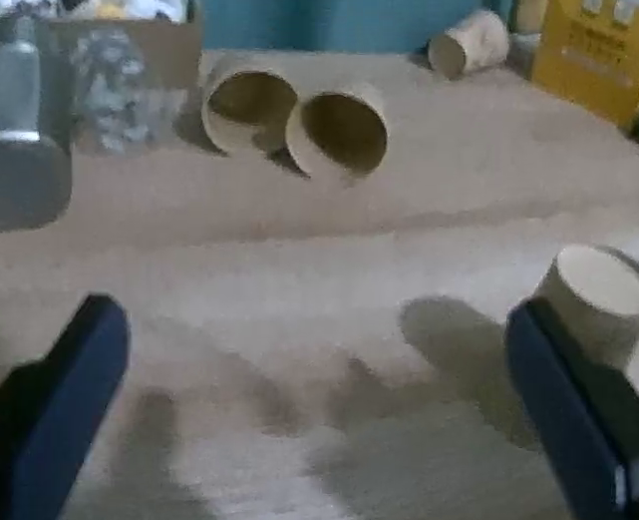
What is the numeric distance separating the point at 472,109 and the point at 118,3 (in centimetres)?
36.5

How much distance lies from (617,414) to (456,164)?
1.430 ft

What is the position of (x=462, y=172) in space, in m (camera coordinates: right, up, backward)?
(0.117, 0.070, -0.487)

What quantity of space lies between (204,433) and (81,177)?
8.71 inches

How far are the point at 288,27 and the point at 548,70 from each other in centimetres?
31.5

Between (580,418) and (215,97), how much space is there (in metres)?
0.40

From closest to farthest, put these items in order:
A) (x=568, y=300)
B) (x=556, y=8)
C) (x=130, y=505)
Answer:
1. (x=130, y=505)
2. (x=568, y=300)
3. (x=556, y=8)

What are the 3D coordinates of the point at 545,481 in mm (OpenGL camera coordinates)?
(104, -107, -260)

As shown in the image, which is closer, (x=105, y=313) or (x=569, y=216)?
(x=105, y=313)

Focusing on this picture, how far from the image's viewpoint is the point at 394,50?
71.2 centimetres

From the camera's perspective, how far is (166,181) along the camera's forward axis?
413 millimetres

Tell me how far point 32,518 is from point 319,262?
0.30 metres

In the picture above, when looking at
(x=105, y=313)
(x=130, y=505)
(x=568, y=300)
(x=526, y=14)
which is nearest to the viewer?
(x=105, y=313)

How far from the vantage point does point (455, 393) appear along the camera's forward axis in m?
0.30

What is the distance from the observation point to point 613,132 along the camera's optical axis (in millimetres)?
609

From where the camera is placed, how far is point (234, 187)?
42.2 cm

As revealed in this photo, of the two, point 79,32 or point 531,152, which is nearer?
point 79,32

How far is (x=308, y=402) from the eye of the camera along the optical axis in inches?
11.15

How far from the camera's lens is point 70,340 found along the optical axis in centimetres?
10.0

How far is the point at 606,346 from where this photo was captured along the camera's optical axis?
23.9 cm

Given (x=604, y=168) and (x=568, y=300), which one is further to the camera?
(x=604, y=168)

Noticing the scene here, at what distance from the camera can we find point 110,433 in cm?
24.8

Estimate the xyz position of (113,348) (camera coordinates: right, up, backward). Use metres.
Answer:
(-0.039, -0.018, -0.111)
